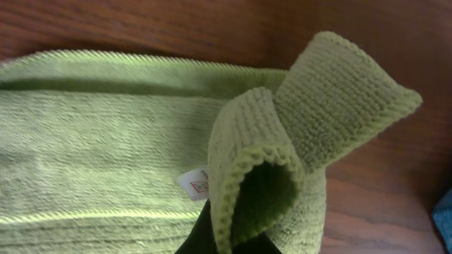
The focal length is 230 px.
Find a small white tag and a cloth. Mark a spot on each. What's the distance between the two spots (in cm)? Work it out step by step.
Small white tag: pixel (193, 180), depth ≈ 14.9 cm
Cloth: pixel (120, 120), depth ≈ 13.9 cm
Offset in the image plane ≈ 5.8 cm
Depth offset = 14.9 − 13.9 = 1.0 cm
Total distance = √(offset in the image plane² + depth offset²) = √(5.8² + 1.0²) = 5.9 cm
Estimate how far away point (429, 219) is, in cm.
19.5
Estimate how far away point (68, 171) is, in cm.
13.7
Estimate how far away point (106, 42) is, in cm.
13.4
